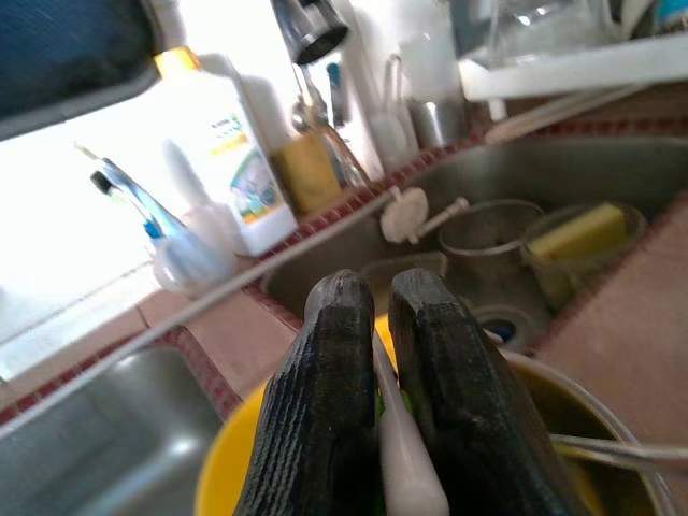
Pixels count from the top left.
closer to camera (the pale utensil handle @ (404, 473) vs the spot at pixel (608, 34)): pale utensil handle @ (404, 473)
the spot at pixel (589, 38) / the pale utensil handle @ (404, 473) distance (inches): 23.4
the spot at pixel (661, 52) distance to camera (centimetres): 41.6
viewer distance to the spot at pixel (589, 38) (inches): 19.8
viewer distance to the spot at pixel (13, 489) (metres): 0.403
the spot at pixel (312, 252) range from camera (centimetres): 51.4
